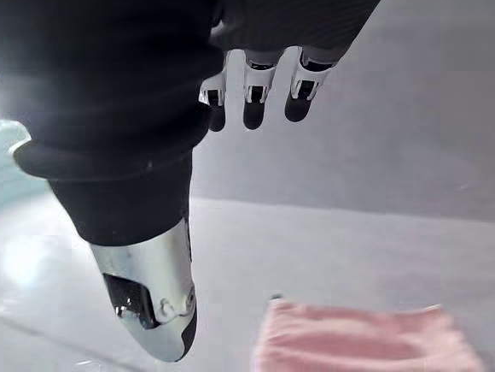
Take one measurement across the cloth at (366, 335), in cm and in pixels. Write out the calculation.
Real size ≈ 40.3 cm
Opposite edges: (260, 335), (462, 335)
Size in pixels = 462 − 260 = 202 px
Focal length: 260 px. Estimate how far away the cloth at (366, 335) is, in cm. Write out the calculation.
Depth = focal length × real size / size in pixels = 260 × 40.3 / 202 = 51.9 cm
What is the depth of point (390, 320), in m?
0.550
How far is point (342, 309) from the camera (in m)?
0.586
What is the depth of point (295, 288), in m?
0.651
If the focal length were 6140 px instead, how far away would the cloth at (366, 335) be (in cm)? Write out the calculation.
Depth = focal length × real size / size in pixels = 6140 × 40.3 / 202 = 1225.0 cm
